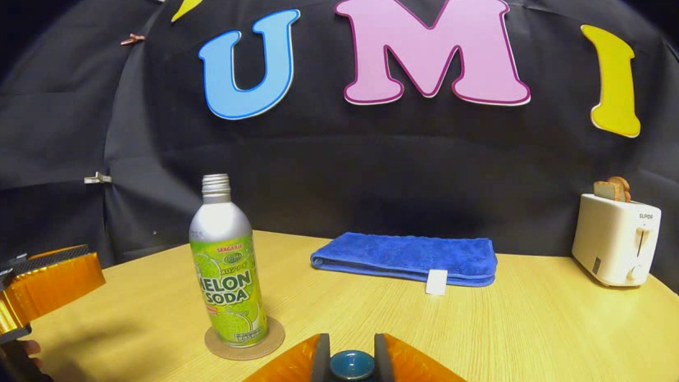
> Give the depth of pixel column 412, row 374 relative to the camera. Reply in plain English.
Seen from the camera, pixel column 412, row 374 lies at a depth of 82 mm.
> Depth reading at pixel column 460, row 314? Reply in plain English.
The depth of pixel column 460, row 314 is 298 mm.
> What is the direct line distance between pixel column 329, row 52 and pixel column 323, row 327? Reply in plain English.
As the crow flies, pixel column 329, row 52 to pixel column 323, row 327 is 622 mm.
> I'm trying to figure out if pixel column 416, row 90 or pixel column 323, row 327 is closer to the camera. Which? Reply in plain English.
Of the two, pixel column 416, row 90 and pixel column 323, row 327, the one nearest the camera is pixel column 323, row 327.
> What's the distance from my viewpoint to pixel column 375, row 214? Reply in plain English.
Seen from the camera, pixel column 375, row 214 lies at a depth of 620 mm.
